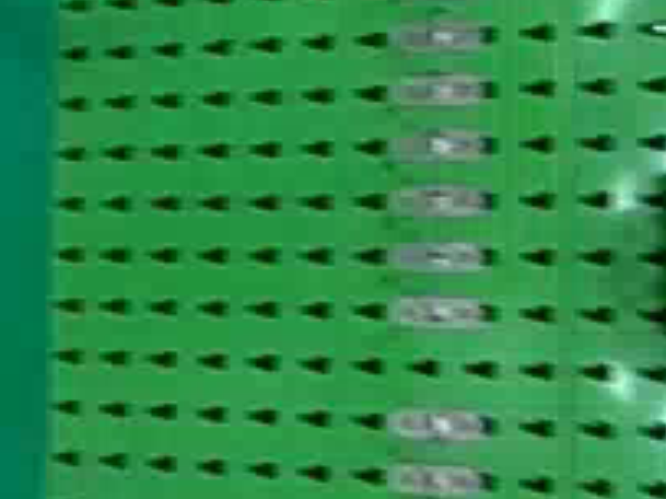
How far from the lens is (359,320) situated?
2.132 ft

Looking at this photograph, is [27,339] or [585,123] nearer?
[585,123]

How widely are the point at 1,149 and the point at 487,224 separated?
1.488 ft

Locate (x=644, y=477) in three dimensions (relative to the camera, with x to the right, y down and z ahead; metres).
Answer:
(0.268, 0.196, 0.600)

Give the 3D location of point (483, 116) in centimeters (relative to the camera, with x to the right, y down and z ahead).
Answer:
(13.6, -12.0, 63.4)

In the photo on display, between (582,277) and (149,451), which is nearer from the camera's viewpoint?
(582,277)

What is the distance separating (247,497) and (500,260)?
322mm

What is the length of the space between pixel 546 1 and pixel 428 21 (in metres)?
0.11

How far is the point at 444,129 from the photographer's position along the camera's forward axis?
0.64m

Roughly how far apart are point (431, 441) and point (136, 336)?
299mm

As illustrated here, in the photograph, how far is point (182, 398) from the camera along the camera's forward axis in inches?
26.87

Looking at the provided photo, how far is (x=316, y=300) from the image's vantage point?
658mm

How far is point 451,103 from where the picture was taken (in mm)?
640

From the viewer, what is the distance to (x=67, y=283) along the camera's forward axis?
0.71m

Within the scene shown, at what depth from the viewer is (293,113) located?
26.32 inches

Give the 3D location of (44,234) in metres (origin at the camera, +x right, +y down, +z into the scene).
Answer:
(-0.287, -0.015, 0.711)

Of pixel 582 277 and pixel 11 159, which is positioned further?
pixel 11 159

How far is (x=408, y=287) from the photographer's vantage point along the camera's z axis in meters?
0.64

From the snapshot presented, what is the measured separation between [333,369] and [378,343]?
0.05 m

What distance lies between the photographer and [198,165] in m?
0.69

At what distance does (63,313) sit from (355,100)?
35.6cm
